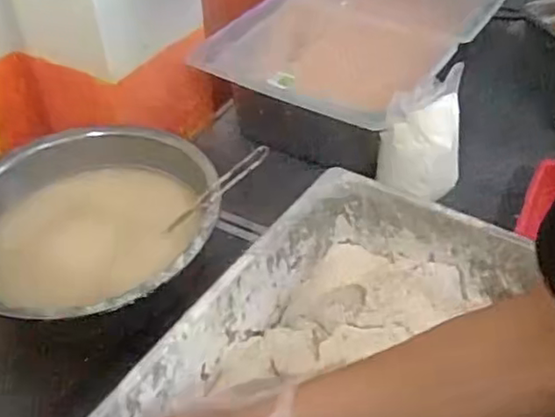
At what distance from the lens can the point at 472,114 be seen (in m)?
1.049

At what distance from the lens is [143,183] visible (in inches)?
35.10

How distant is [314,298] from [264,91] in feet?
1.040

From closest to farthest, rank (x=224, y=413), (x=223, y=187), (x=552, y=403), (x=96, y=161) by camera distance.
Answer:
(x=552, y=403)
(x=224, y=413)
(x=223, y=187)
(x=96, y=161)

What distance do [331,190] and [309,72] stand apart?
434mm

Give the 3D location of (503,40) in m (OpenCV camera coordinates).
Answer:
(0.386, -0.286, 1.067)

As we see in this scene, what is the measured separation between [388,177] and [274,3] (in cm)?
42.5

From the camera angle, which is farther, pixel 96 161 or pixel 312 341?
pixel 96 161

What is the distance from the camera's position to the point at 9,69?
96.2cm

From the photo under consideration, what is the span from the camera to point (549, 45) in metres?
1.059

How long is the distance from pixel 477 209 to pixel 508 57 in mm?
273

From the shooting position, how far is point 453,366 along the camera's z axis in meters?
0.453

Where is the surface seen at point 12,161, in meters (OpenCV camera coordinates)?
(-0.355, -0.064, 0.844)

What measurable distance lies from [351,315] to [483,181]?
40.2 cm

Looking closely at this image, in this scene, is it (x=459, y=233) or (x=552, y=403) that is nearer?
(x=552, y=403)

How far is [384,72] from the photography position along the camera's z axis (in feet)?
3.875

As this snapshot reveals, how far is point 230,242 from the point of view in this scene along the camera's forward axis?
3.084 feet

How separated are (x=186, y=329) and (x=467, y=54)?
0.706 meters

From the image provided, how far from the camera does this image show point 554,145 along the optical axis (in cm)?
103.8

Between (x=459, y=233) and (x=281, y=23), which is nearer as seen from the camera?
(x=459, y=233)

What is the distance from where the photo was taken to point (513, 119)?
1.044 metres

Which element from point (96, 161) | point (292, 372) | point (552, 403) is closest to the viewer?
point (552, 403)

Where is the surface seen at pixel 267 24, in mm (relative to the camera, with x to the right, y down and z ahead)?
(-17, -327, 1109)
